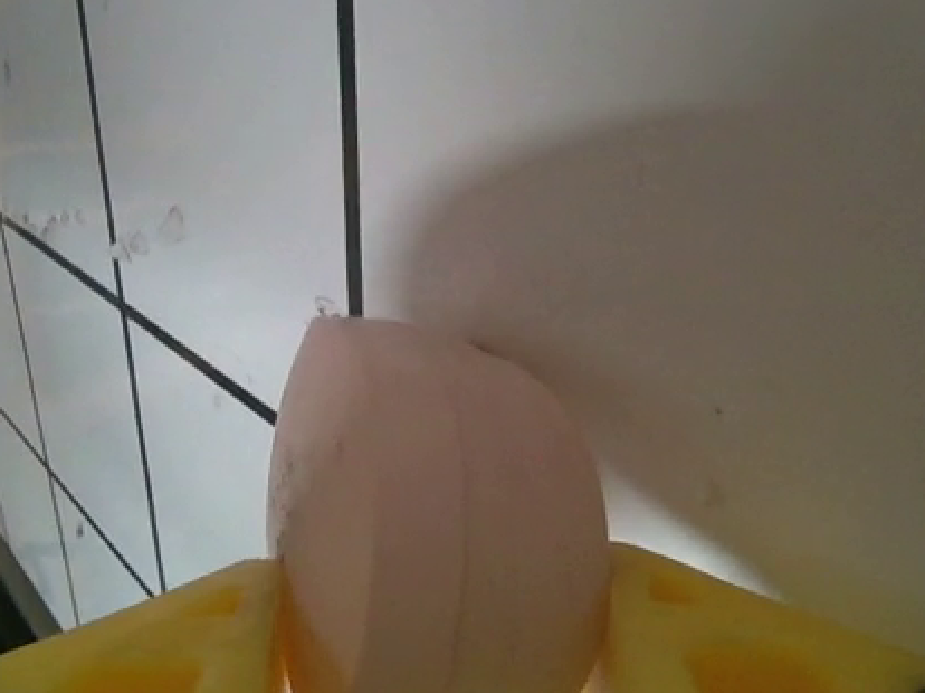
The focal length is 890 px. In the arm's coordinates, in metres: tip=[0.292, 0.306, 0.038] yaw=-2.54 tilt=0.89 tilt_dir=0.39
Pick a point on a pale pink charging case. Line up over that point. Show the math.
Pale pink charging case: at (439, 571)
Going straight down, the gripper lands at: (436, 603)
Offset right in the picture ≈ 0.008 m
Offset up in the picture ≈ 0.012 m
Picture right, in the arm's axes = (cos(yaw), sin(yaw)) = (cos(-2.54), sin(-2.54)) = (-0.824, -0.566)
Picture up, in the arm's axes = (-sin(yaw), cos(yaw)) = (0.566, -0.824)
Move = offset right × picture right + offset up × picture up = 0.008 × (-0.824, -0.566) + 0.012 × (0.566, -0.824) = (0.000, -0.014) m
Target = tip + move = (0.292, 0.306) + (0.000, -0.014) = (0.292, 0.292) m
Distance to move = √(0.000² + (-0.014)²) = 0.014 m
Lined up already (within 0.02 m)? 0.014 < 0.02, so yes
